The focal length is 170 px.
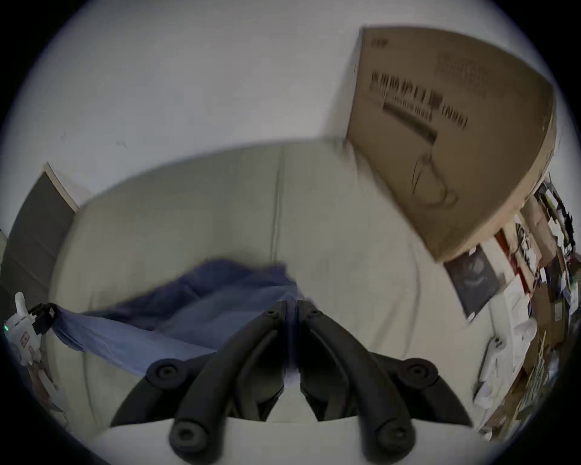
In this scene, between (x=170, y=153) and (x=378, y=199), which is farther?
(x=170, y=153)

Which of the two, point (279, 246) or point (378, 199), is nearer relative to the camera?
point (279, 246)

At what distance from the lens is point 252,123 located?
531 mm

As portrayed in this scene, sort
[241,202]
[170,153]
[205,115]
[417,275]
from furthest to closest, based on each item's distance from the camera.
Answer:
[170,153]
[205,115]
[241,202]
[417,275]

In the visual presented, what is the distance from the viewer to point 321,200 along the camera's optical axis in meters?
0.37

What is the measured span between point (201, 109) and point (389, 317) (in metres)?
0.75

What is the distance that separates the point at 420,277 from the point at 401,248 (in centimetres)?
7.0

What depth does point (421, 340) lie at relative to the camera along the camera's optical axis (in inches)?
7.88

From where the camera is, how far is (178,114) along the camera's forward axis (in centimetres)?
41.7

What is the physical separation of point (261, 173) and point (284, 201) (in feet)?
0.39

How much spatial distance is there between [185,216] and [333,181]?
35.9 centimetres

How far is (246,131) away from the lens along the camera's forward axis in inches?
21.79

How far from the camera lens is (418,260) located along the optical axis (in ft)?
0.94

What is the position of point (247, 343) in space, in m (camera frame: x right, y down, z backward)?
(-0.019, 0.048, -0.063)

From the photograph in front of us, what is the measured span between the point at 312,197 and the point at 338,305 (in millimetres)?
229

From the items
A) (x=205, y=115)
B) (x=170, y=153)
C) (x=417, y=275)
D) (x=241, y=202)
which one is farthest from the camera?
(x=170, y=153)

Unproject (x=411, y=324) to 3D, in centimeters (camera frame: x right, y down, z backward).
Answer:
(20.5, 15.6, -21.7)

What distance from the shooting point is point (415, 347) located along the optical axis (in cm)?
19.4

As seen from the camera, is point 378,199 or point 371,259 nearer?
point 371,259

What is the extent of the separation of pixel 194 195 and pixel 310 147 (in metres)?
0.37

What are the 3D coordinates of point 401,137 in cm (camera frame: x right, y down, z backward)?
(29.3, -25.1, -34.8)

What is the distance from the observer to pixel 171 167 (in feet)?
1.50

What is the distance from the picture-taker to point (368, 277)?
27.0cm
